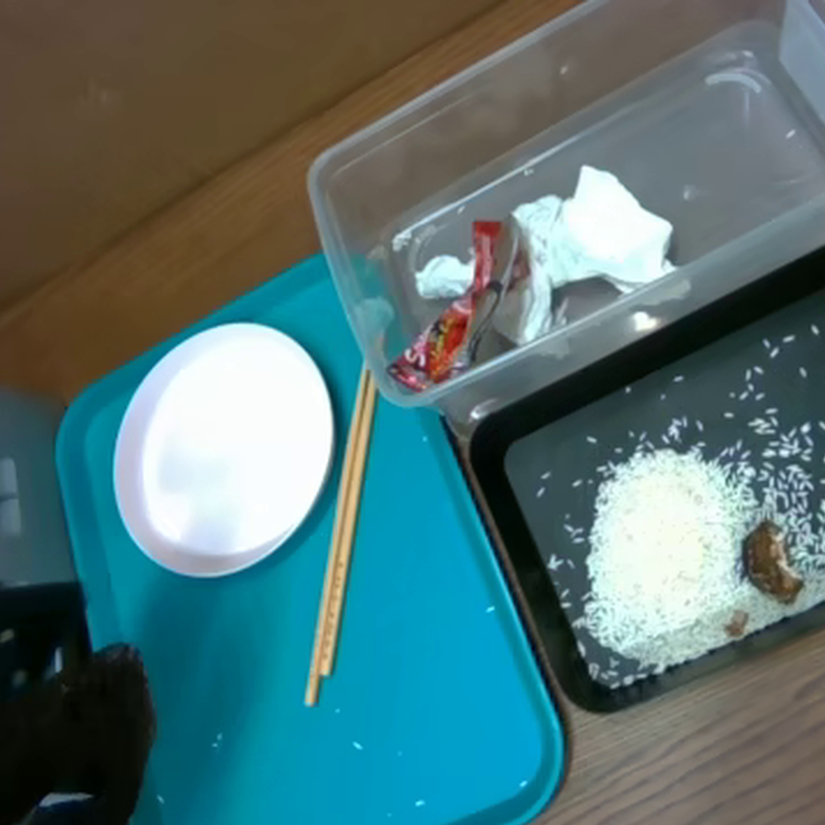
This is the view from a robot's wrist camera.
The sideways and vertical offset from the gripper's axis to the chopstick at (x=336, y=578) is 11.8 centimeters left and 24.2 centimeters down.
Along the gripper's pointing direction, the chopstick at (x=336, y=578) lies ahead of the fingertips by 34.3 centimeters.
